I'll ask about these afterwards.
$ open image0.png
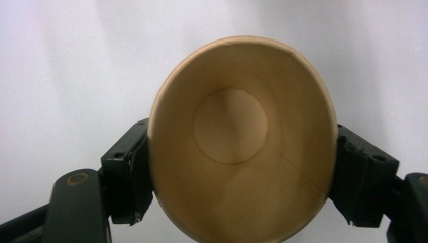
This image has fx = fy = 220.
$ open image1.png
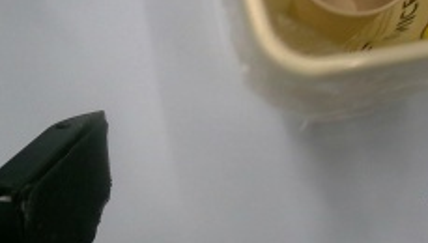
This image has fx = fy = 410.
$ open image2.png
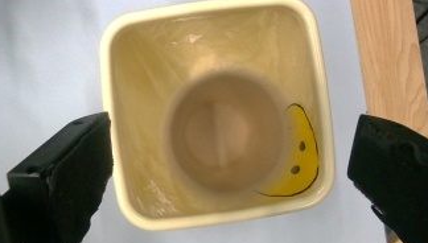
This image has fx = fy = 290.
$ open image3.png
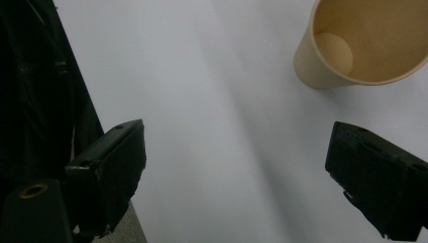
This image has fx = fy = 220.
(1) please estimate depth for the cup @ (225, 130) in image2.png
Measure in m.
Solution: Estimated at 0.339 meters.
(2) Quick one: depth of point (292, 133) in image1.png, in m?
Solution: Estimated at 0.318 meters.
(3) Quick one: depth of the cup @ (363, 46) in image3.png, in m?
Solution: About 0.188 meters from the camera.
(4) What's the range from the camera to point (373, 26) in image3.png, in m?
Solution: It's about 0.171 meters away.
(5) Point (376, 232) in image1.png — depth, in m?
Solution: Approximately 0.309 meters.
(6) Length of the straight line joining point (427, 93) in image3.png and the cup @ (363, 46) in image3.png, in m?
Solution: My estimate is 0.078 meters.
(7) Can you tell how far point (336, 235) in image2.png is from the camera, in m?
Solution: It's roughly 0.359 meters from the lens.
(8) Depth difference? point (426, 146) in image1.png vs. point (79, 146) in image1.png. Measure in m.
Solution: That's about 0.234 meters.
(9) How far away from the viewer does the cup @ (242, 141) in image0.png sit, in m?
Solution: About 0.155 meters from the camera.
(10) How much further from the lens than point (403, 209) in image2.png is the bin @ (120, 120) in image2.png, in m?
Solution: by 0.132 meters
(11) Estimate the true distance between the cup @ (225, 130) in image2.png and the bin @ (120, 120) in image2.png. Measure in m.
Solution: About 0.156 meters, straight-line.
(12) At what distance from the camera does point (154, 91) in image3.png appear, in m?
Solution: Estimated at 0.232 meters.
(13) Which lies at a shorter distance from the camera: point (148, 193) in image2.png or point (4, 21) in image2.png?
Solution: That's point (148, 193) in image2.png.
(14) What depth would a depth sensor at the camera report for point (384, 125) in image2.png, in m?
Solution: Its depth is about 0.081 meters.
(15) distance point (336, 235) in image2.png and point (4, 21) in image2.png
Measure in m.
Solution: I'd say 0.479 meters.
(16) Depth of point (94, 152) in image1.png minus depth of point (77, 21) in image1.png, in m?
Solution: Around -0.245 meters, I think.
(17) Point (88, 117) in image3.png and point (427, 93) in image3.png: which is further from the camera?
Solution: Point (88, 117) in image3.png, I'd say.
